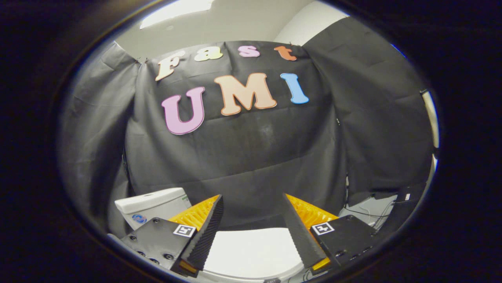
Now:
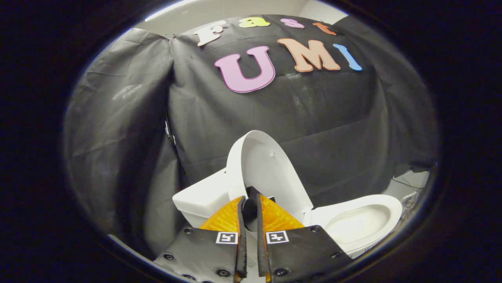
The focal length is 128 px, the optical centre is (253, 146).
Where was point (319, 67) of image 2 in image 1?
[249, 107]
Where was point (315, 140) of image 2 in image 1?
[234, 178]
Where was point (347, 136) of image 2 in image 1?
[273, 174]
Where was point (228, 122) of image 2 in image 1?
[165, 159]
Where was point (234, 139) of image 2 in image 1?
[168, 173]
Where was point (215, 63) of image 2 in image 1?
[162, 103]
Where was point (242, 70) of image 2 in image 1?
[179, 112]
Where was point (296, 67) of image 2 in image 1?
[223, 111]
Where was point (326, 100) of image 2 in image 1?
[250, 141]
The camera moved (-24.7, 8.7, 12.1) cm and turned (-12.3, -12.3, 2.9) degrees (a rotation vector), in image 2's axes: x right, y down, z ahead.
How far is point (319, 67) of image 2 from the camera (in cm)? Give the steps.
In image 1: (249, 107)
Lens distortion: too large to triangulate
Depth by eye ≈ 49.7 cm
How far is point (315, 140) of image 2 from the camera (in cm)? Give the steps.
In image 1: (234, 178)
Lens distortion: too large to triangulate
Depth by eye ≈ 57.9 cm
